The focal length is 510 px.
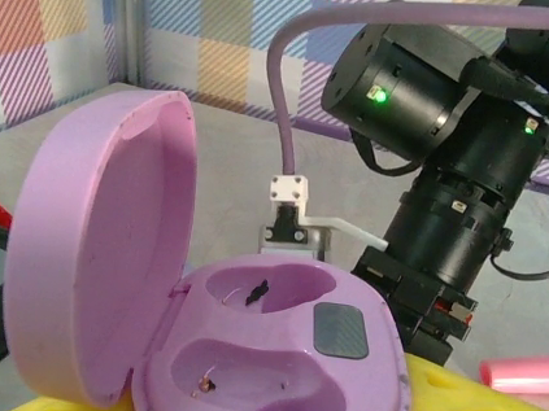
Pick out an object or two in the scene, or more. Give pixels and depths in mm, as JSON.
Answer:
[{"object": "open lilac charging case", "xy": [277, 406], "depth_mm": 72}]

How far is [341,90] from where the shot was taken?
0.266 metres

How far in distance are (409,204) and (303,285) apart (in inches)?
8.04

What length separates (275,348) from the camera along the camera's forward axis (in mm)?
76

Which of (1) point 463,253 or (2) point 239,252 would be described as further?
(2) point 239,252

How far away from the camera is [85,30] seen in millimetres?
743

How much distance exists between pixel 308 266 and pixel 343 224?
0.716 ft

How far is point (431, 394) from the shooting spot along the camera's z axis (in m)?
0.072

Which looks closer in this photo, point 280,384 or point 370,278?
point 280,384

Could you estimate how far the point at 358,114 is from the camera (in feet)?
0.860

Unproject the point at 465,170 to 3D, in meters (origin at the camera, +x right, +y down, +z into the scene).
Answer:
(0.103, -0.019, 0.274)

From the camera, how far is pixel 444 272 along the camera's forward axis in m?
0.272

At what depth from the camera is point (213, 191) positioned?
21.56 inches

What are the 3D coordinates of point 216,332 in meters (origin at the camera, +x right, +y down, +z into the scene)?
(-0.009, 0.020, 0.079)

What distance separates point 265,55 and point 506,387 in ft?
1.887

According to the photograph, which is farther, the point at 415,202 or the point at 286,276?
the point at 415,202

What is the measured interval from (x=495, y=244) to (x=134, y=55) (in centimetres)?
69.7

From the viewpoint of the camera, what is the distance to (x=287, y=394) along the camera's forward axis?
0.239 ft
